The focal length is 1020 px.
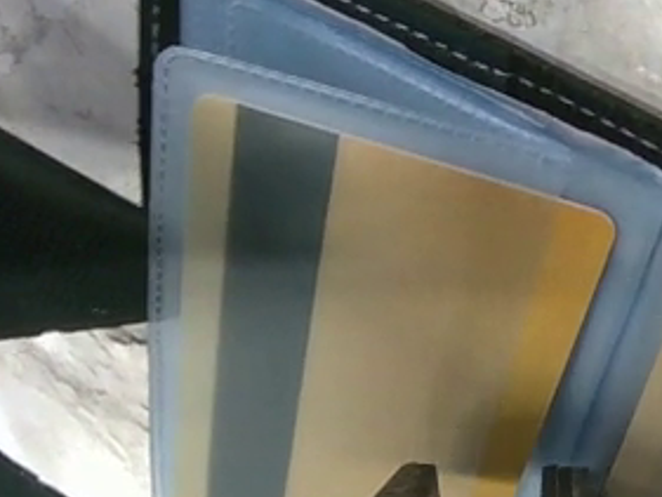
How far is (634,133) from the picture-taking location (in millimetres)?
120

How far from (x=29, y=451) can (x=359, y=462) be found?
13.6 centimetres

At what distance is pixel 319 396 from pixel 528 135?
0.053 metres

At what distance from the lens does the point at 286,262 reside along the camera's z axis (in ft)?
0.471

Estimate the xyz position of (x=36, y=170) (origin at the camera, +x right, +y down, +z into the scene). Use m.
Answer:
(-0.037, -0.010, 0.144)

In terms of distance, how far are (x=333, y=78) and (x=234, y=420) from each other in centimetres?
5.7

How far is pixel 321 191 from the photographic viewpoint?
0.137 m

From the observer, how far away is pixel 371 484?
160 mm

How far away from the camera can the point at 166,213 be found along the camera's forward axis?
0.475ft

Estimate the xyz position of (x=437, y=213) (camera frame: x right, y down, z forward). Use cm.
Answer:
(1.4, -0.4, 13.2)

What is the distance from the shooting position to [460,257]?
0.439ft

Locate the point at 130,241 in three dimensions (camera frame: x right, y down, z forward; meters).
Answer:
(-0.026, -0.001, 0.147)

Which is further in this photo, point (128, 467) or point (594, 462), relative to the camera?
point (128, 467)

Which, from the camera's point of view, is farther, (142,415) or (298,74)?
(142,415)

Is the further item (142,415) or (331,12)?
(142,415)

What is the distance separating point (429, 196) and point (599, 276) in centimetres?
2.4

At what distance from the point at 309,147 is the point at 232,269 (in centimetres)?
2.3

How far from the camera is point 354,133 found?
13.2 cm

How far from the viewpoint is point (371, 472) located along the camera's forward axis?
15.9cm

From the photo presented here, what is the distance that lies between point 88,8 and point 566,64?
0.088m

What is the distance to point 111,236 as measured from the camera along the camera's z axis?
0.147 m
